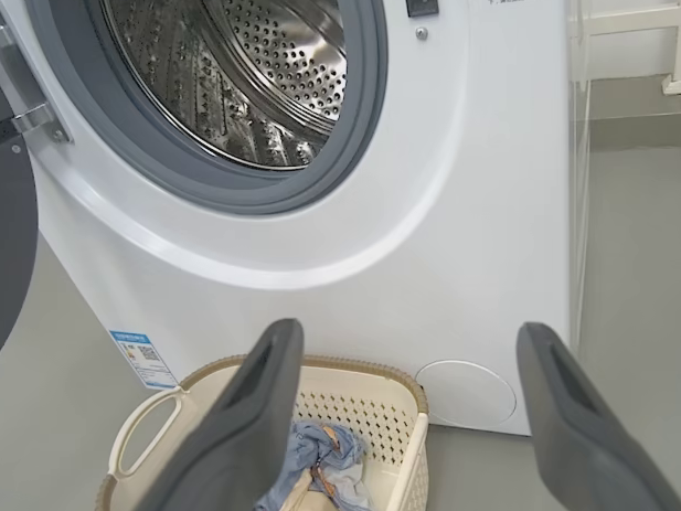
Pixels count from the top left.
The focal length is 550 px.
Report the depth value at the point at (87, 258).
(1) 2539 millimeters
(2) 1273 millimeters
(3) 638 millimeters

(3) 638 millimeters

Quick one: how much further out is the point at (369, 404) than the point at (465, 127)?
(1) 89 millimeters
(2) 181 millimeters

(2) 181 millimeters

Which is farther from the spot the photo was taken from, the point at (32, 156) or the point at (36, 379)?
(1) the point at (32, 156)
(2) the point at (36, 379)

(2) the point at (36, 379)

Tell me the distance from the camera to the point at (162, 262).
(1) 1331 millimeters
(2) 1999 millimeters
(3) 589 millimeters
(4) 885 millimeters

(3) 589 millimeters

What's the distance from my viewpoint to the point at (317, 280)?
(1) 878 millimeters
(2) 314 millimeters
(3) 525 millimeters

(3) 525 millimeters

